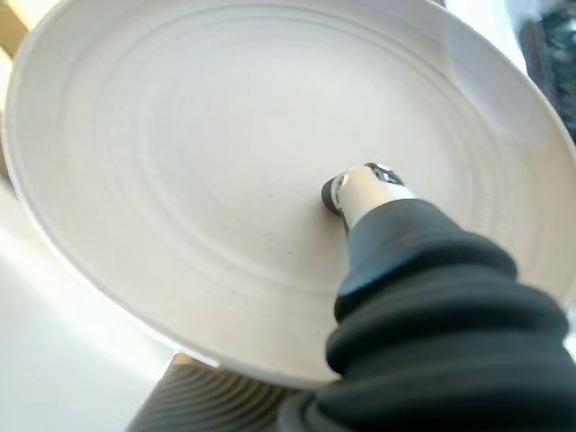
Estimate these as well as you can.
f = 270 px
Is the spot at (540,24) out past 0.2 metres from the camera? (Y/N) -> Y.
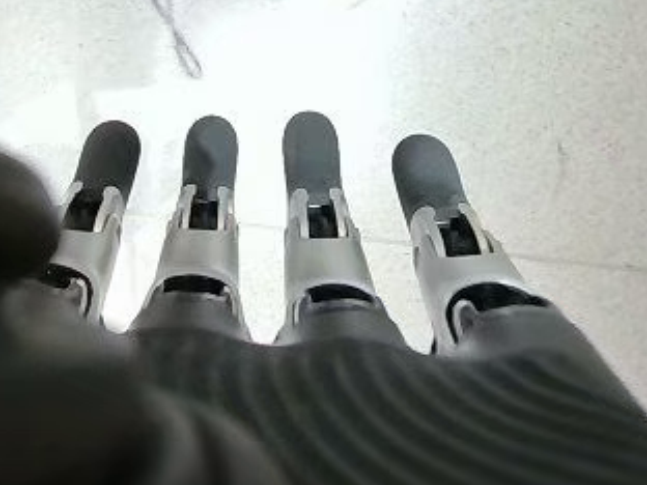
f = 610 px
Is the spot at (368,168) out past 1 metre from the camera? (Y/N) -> N.
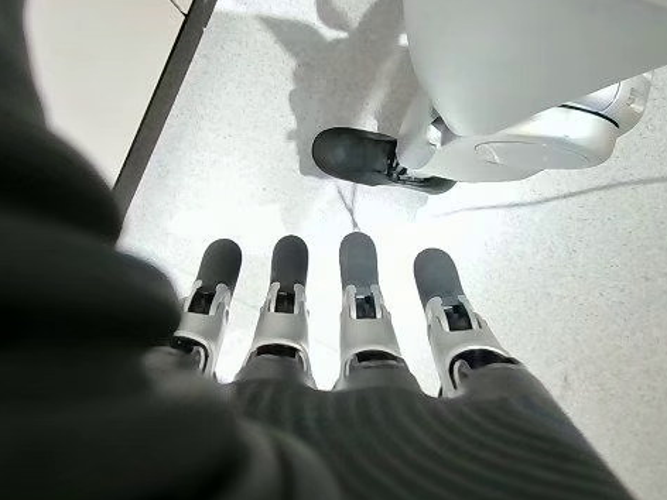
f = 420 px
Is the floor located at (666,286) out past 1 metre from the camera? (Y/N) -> N.
